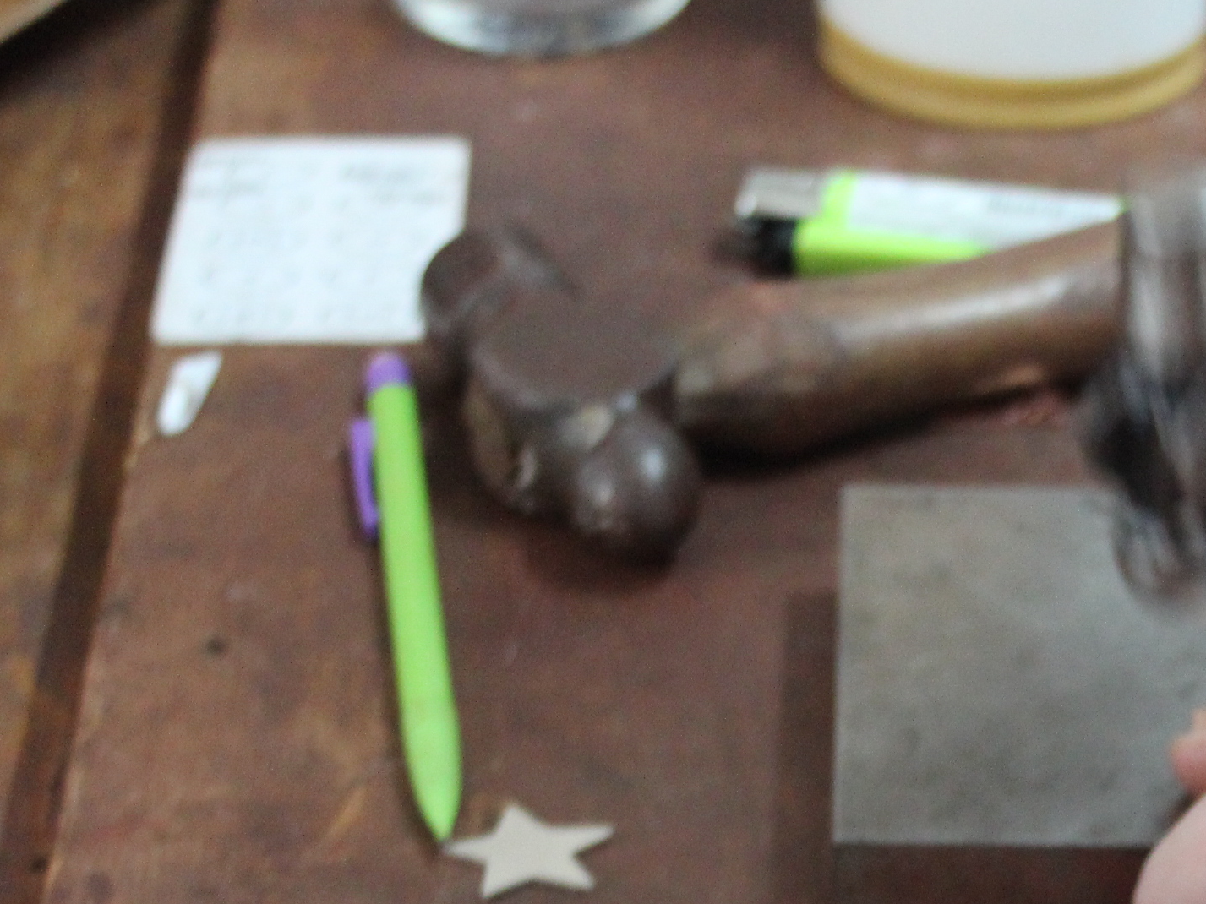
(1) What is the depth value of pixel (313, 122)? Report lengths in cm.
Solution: 79.9
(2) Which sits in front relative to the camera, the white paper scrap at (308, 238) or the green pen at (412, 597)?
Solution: green pen
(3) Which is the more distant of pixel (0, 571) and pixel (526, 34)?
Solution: pixel (526, 34)
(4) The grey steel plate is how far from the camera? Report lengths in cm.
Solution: 60.6
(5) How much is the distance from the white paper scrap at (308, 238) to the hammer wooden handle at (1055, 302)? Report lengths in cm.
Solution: 18.2
